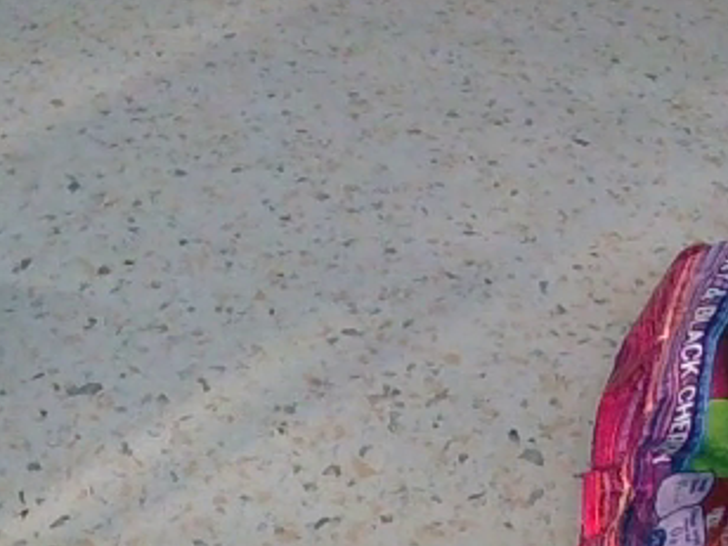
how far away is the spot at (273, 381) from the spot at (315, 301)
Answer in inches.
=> 1.1 in
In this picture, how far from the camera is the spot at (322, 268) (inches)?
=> 9.5 in
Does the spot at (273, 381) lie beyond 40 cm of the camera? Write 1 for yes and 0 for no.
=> 0
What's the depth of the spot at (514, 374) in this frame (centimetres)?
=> 21.5 cm
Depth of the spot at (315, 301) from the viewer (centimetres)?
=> 23.4 cm
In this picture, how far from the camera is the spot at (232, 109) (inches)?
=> 11.6 in
